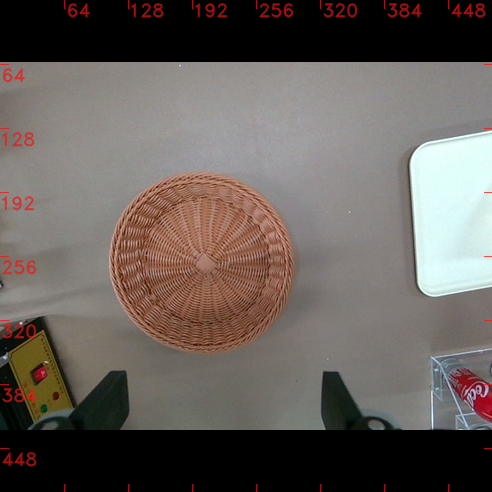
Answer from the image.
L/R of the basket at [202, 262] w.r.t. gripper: left
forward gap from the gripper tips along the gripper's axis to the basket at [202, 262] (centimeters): 40.8
